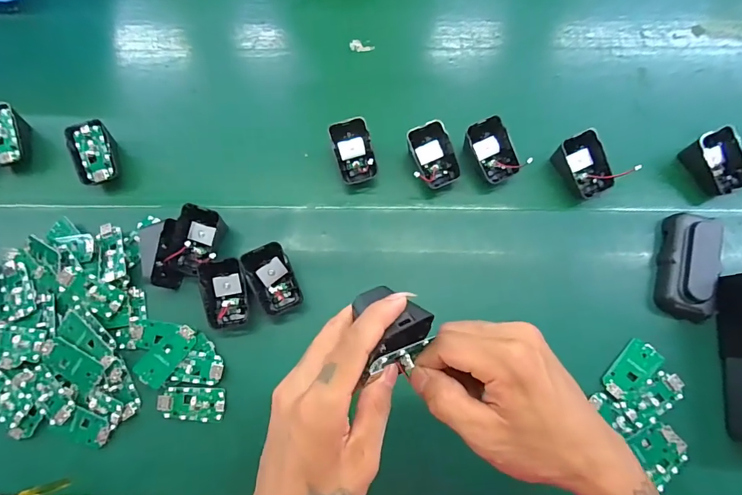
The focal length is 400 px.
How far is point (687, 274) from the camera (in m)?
0.395
